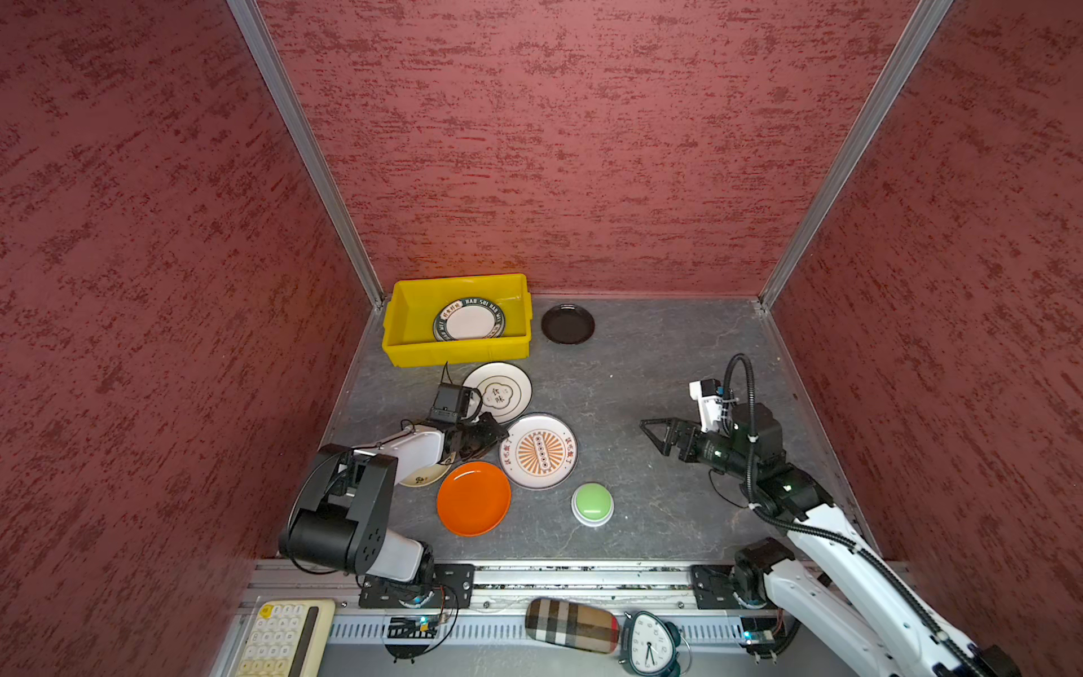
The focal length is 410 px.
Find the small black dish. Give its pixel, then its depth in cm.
(566, 322), 116.7 cm
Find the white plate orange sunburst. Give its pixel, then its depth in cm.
(536, 451), 92.5 cm
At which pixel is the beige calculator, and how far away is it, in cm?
(284, 629), 69.1 cm
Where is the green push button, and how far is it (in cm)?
(592, 504), 83.2 cm
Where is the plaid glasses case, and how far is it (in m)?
(562, 622), 0.689 m
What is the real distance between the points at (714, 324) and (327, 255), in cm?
106.5
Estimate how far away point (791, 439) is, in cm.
96.0
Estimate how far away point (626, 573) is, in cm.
78.2
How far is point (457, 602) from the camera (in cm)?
73.3
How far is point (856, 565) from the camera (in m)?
0.483
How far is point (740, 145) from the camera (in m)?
0.926
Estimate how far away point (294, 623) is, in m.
0.691
